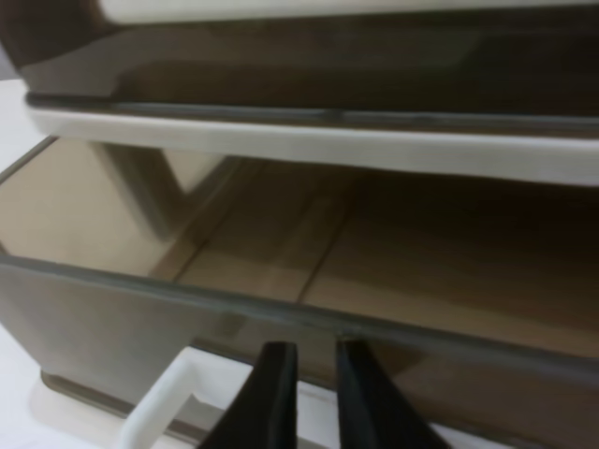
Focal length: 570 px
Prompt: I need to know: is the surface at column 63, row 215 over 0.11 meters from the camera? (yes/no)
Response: Yes.

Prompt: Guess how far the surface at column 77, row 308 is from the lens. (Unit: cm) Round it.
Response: The camera is 16 centimeters from the surface at column 77, row 308.

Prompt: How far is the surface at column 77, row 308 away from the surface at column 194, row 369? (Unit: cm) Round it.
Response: About 4 centimeters, straight-line.

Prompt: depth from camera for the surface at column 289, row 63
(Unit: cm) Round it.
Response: The depth is 14 centimeters.

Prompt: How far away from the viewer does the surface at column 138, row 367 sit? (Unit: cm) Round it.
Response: Approximately 18 centimeters.

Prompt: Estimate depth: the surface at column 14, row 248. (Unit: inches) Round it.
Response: About 8 inches from the camera.

